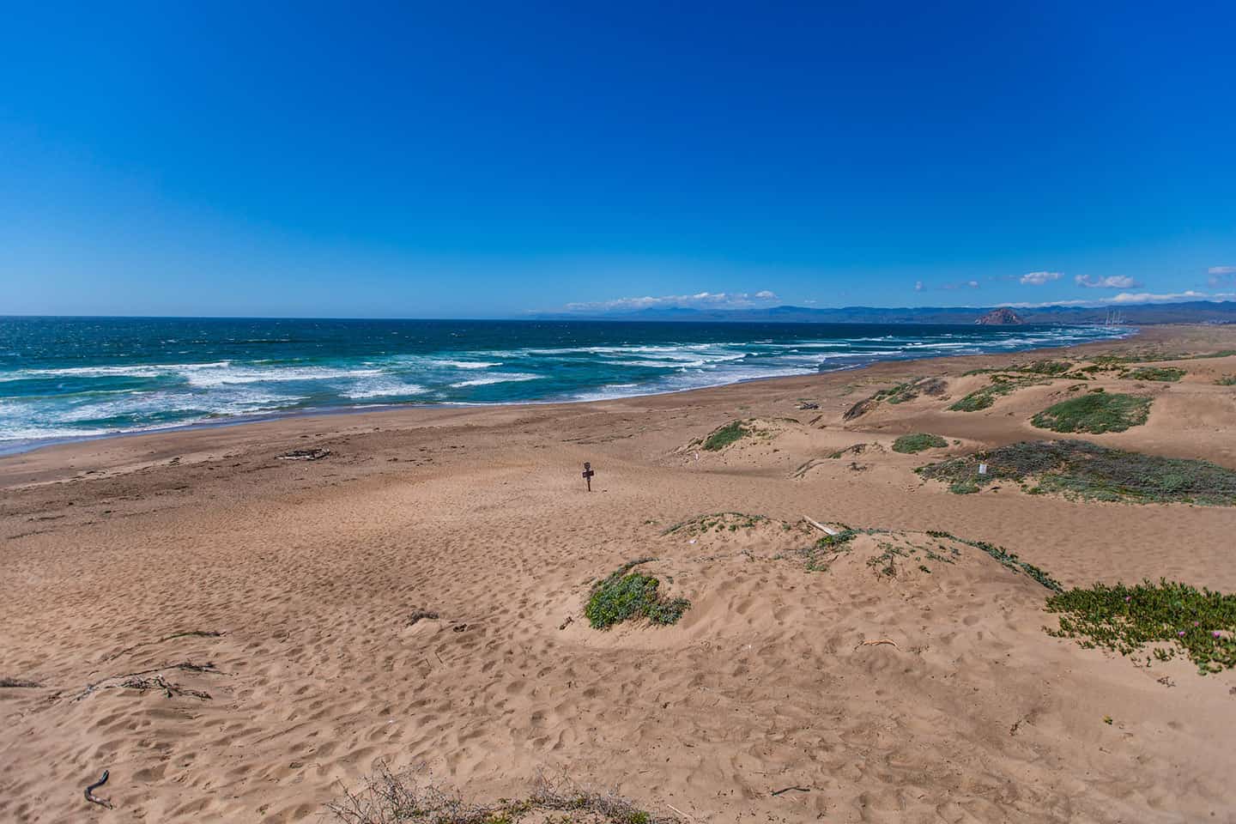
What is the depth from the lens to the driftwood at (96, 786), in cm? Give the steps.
Opposite edges: (107, 770), (108, 809)
Actual span parallel to the image plane ≈ 29.7 cm
Span in the image = √((108 − 107)² + (809 − 770)²) = 39 px
Focal length ≈ 580 px
Depth = focal length × actual span ÷ span in the image = 580 × 29.7 ÷ 39 = 441.7 cm
